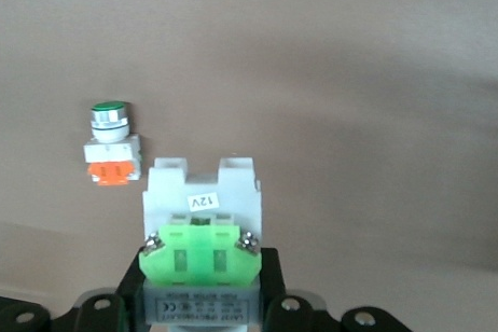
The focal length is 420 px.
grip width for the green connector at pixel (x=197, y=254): 21 mm
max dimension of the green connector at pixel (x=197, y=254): 34 mm
